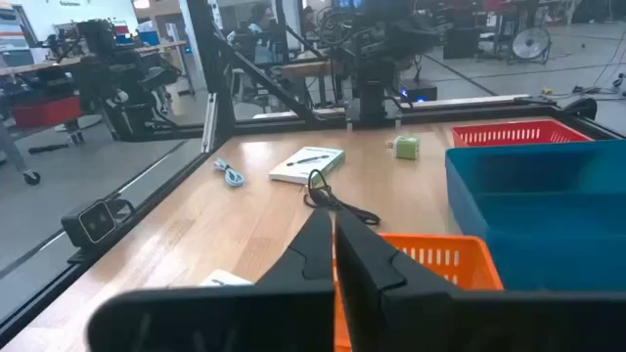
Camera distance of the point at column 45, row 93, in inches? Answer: about 119.8 in
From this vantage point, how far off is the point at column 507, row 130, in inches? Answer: about 19.3 in
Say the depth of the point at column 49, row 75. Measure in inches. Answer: about 118.5 in
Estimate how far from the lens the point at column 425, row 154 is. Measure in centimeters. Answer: about 55.9 cm
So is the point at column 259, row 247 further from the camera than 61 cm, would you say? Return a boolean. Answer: false
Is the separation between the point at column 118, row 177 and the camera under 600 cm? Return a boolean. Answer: true
